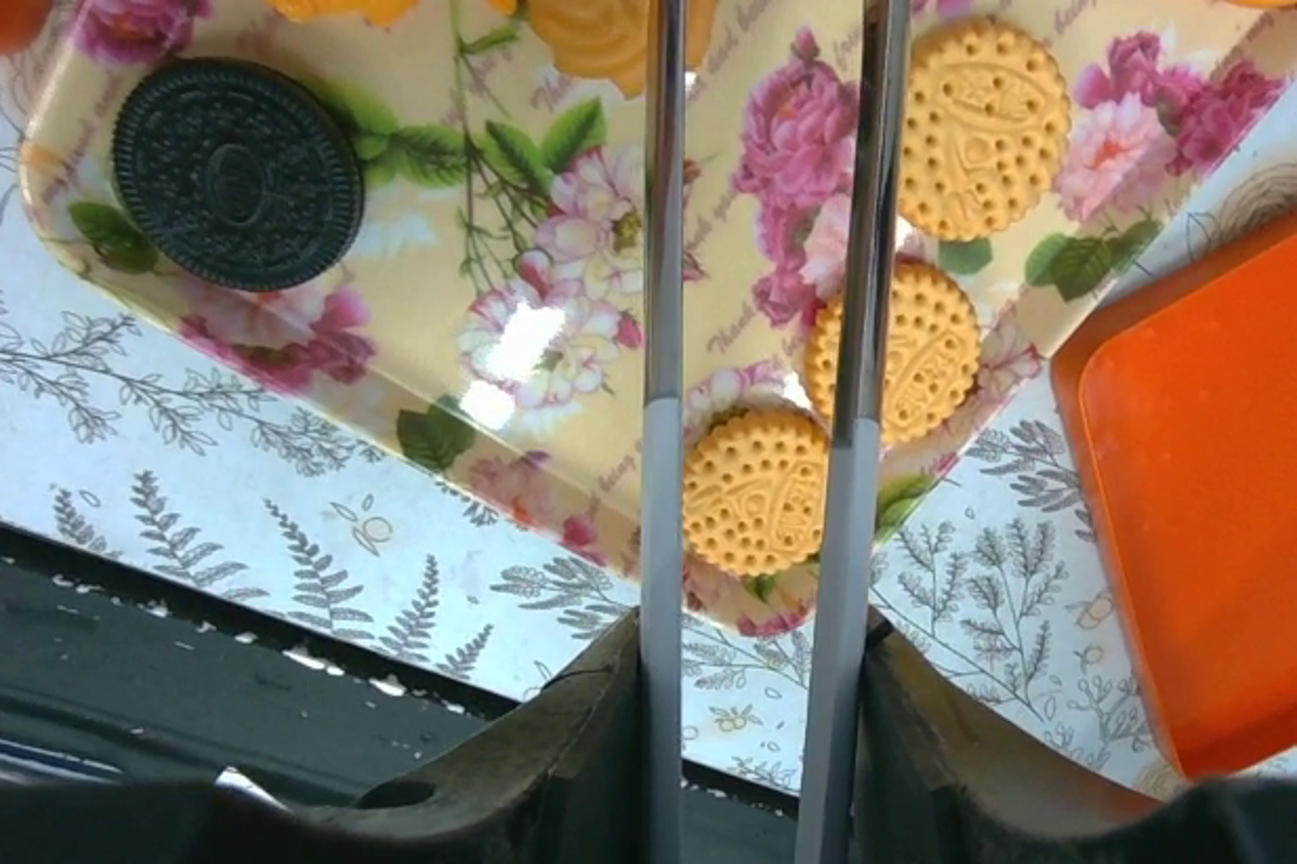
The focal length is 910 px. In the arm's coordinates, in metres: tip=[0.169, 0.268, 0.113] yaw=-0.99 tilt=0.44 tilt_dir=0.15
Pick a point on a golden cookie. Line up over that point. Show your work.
Golden cookie: at (753, 471)
Spot straight below the gripper: (754, 626)
Error right in the image ≈ 0.018 m
Error up in the image ≈ -0.018 m, after correcting for the viewing angle (in raw pixels, the point is above the landing spot)
Image right, in the arm's axes = (cos(yaw), sin(yaw)) = (cos(-0.99), sin(-0.99)) = (0.549, -0.836)
Image up, in the arm's axes = (-sin(yaw), cos(yaw)) = (0.836, 0.549)
Move = error right × image right + error up × image up = 0.018 × (0.549, -0.836) + (-0.018) × (0.836, 0.549) = (-0.005, -0.025) m
Target = tip + move = (0.169, 0.268) + (-0.005, -0.025) = (0.164, 0.243) m
Length of the move = √((-0.005)² + (-0.025)²) = 0.025 m
Already lined up (within 0.02 m)? 0.025 ≥ 0.02, so no
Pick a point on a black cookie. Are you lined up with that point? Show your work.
Black cookie: at (240, 188)
Spot straight below the gripper: (754, 626)
Error right in the image ≈ -0.090 m
Error up in the image ≈ 0.059 m
Image right, in the arm's axes = (cos(yaw), sin(yaw)) = (cos(-0.99), sin(-0.99)) = (0.549, -0.836)
Image up, in the arm's axes = (-sin(yaw), cos(yaw)) = (0.836, 0.549)
Move = error right × image right + error up × image up = -0.090 × (0.549, -0.836) + 0.059 × (0.836, 0.549) = (0.000, 0.108) m
Target = tip + move = (0.169, 0.268) + (0.000, 0.108) = (0.169, 0.376) m
Length of the move = √(0.000² + 0.108²) = 0.108 m
Lined up (within 0.02 m)? 0.108 ≥ 0.02, so no
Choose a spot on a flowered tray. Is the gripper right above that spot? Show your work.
Flowered tray: at (463, 341)
Spot straight below the gripper: (754, 626)
Error right in the image ≈ -0.053 m
Error up in the image ≈ 0.020 m
Image right, in the arm's axes = (cos(yaw), sin(yaw)) = (cos(-0.99), sin(-0.99)) = (0.549, -0.836)
Image up, in the arm's axes = (-sin(yaw), cos(yaw)) = (0.836, 0.549)
Move = error right × image right + error up × image up = -0.053 × (0.549, -0.836) + 0.020 × (0.836, 0.549) = (-0.012, 0.055) m
Target = tip + move = (0.169, 0.268) + (-0.012, 0.055) = (0.157, 0.323) m
Length of the move = √((-0.012)² + 0.055²) = 0.056 m
Lined up (within 0.02 m)? 0.056 ≥ 0.02, so no
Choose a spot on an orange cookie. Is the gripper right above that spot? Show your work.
Orange cookie: at (932, 326)
Spot straight below the gripper: (754, 626)
Error right in the image ≈ 0.065 m
Error up in the image ≈ 0.019 m
Image right, in the arm's axes = (cos(yaw), sin(yaw)) = (cos(-0.99), sin(-0.99)) = (0.549, -0.836)
Image up, in the arm's axes = (-sin(yaw), cos(yaw)) = (0.836, 0.549)
Move = error right × image right + error up × image up = 0.065 × (0.549, -0.836) + 0.019 × (0.836, 0.549) = (0.052, -0.044) m
Target = tip + move = (0.169, 0.268) + (0.052, -0.044) = (0.221, 0.224) m
Length of the move = √(0.052² + (-0.044)²) = 0.068 m
Lined up (within 0.02 m)? 0.068 ≥ 0.02, so no
